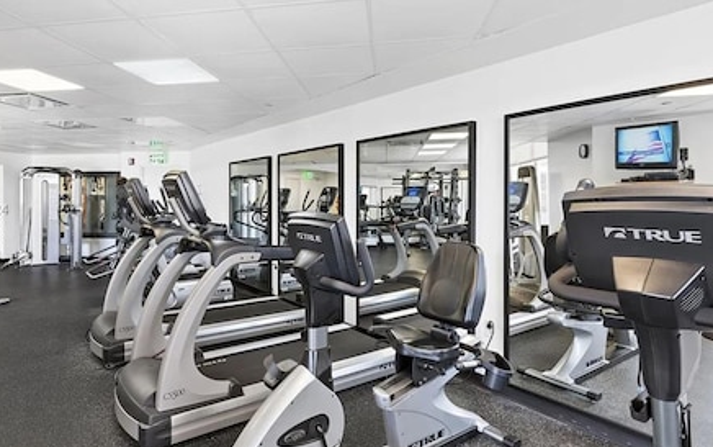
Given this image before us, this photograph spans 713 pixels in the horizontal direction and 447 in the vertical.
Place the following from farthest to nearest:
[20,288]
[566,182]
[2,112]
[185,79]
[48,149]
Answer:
1. [48,149]
2. [20,288]
3. [2,112]
4. [185,79]
5. [566,182]

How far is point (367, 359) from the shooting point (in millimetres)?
3384

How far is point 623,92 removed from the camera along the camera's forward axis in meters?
2.59

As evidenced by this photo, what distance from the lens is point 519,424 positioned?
2801 millimetres

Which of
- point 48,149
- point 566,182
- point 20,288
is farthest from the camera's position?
point 48,149

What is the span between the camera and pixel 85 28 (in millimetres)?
2432

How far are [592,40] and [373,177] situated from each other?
2.24 metres

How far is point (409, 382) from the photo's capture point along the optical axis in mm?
2257

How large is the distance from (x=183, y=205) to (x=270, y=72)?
4.54 feet

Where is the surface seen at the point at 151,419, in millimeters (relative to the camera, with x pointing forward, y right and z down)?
(2295, -1170, 1109)

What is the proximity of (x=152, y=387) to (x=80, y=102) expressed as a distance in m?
3.47

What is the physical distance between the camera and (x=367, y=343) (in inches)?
160

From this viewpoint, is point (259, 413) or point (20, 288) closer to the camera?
point (259, 413)

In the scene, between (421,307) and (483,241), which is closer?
(421,307)

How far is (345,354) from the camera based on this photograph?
371 cm

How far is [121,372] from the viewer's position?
9.06ft

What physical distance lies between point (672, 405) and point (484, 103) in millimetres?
2553

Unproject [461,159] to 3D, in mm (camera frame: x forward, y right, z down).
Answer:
(3510, 851, -531)

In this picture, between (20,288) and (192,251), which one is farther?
(20,288)

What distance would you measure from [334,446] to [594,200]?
58.0 inches

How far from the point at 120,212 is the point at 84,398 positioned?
5.54 metres

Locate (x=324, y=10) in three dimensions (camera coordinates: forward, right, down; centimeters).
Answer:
(232, -19, -121)

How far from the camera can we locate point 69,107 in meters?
4.55
